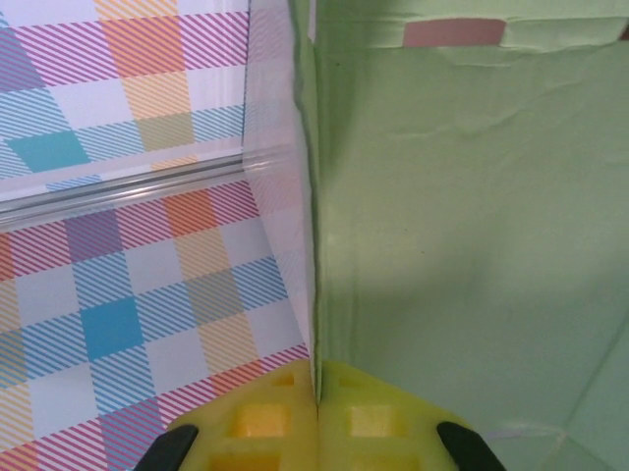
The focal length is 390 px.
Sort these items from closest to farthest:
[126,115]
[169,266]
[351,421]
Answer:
[351,421] → [126,115] → [169,266]

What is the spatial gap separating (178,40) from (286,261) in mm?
342

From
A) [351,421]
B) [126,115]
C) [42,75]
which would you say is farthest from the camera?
[126,115]

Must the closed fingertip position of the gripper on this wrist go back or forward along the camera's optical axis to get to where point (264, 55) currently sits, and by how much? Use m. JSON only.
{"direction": "forward", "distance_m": 0.348}

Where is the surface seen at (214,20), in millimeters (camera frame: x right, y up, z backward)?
(-120, 274, -483)

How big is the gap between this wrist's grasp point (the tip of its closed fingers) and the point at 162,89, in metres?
0.574

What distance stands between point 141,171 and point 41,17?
33.0 centimetres

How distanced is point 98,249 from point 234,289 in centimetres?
25.4

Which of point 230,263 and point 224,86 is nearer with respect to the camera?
point 224,86

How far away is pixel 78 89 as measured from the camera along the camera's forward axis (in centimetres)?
51.1

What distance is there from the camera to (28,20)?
0.411 meters

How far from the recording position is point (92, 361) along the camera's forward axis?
626 millimetres

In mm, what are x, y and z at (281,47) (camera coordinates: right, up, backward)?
(-28, 188, -382)

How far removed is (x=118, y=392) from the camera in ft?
2.022

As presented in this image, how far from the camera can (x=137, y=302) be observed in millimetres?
674

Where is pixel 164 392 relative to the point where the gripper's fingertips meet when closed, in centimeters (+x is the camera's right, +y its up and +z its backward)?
(-24.0, -22.0, -53.7)

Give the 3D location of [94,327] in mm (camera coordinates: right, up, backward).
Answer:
(-363, -153, -646)

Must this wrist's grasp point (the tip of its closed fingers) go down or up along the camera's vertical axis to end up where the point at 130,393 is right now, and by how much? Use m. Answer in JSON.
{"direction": "down", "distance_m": 0.219}

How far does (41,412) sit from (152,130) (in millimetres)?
474

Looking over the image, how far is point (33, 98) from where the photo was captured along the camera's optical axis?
19.73 inches

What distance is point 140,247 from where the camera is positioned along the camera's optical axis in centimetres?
71.0

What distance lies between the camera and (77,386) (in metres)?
0.609

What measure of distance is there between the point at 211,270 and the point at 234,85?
32.8 cm

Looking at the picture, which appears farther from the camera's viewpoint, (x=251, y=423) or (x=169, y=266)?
(x=169, y=266)

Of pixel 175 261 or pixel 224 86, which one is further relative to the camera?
pixel 175 261

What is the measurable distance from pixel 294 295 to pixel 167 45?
1.309 feet

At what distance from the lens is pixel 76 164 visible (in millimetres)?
643
